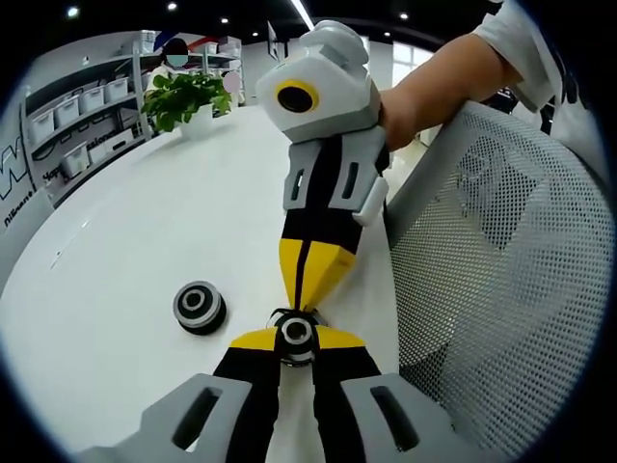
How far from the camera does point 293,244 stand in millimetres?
136

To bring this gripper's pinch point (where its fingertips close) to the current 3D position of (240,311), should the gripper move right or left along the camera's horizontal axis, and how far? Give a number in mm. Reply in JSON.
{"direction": "left", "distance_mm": 55}

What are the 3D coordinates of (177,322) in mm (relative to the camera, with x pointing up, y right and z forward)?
(-73, -106, 137)

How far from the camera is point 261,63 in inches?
134.29

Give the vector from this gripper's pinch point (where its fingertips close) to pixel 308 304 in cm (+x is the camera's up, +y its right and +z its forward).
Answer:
(1.4, -0.1, 1.2)

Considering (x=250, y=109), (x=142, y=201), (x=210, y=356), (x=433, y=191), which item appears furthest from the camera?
(x=250, y=109)

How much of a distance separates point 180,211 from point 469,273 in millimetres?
350

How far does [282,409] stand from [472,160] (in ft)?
0.872

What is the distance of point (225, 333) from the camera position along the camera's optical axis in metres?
0.135

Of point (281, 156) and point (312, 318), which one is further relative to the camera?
point (281, 156)

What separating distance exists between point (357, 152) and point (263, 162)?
0.964 ft

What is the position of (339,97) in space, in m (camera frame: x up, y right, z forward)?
(0.078, 0.020, 0.095)

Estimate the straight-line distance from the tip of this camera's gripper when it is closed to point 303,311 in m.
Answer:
0.018

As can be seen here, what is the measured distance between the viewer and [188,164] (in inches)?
16.12

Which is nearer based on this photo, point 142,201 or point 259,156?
point 142,201

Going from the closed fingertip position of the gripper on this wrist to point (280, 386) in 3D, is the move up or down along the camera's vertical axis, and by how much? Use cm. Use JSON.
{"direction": "down", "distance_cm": 4.0}

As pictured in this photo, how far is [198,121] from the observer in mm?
595

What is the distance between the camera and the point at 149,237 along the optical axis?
0.218 m

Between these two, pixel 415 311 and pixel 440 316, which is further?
pixel 415 311

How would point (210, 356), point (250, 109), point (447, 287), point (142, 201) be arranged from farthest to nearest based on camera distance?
point (250, 109) → point (142, 201) → point (447, 287) → point (210, 356)

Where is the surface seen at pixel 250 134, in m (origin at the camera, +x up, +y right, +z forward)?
(0.319, -0.171, 0.575)

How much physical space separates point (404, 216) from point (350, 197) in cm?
15.0

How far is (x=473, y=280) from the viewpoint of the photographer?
121mm

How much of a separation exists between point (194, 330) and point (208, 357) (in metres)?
0.023

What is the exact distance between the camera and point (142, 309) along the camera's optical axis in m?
0.141

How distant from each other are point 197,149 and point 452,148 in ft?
2.005

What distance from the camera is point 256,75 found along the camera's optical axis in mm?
3628
